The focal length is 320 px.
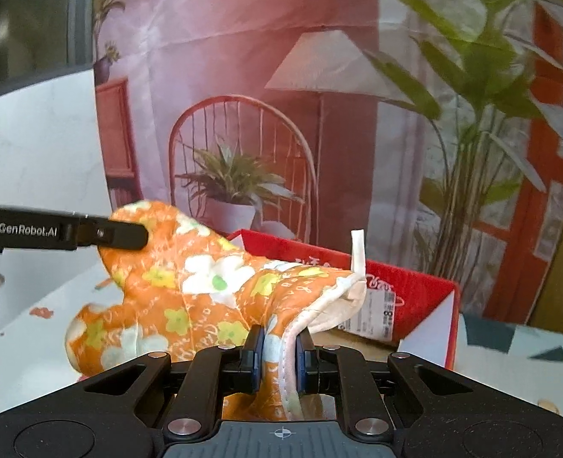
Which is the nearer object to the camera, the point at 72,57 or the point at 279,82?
the point at 279,82

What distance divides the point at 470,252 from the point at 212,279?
0.531m

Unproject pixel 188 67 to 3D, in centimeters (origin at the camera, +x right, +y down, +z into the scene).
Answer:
(-21.4, -38.2, 65.9)

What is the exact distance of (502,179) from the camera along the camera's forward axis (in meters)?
0.456

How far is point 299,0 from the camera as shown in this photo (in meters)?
0.495

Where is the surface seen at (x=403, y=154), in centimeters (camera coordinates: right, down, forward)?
(21.9, -13.8, 53.6)

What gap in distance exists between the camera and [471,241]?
0.523 m

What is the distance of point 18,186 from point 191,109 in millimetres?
790

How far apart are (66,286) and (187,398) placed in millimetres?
633

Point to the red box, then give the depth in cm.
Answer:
(418, 297), 34.9 cm

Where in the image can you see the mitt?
[191, 297]

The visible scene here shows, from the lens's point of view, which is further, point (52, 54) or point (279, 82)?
point (52, 54)

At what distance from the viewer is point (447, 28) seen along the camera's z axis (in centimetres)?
40.5

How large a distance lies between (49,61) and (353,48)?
1.230 m

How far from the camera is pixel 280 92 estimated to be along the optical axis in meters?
0.593

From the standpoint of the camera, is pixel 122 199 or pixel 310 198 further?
pixel 122 199

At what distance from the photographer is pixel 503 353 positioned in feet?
1.204

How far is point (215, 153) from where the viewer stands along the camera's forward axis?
0.720m

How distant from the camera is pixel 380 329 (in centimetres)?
38.8
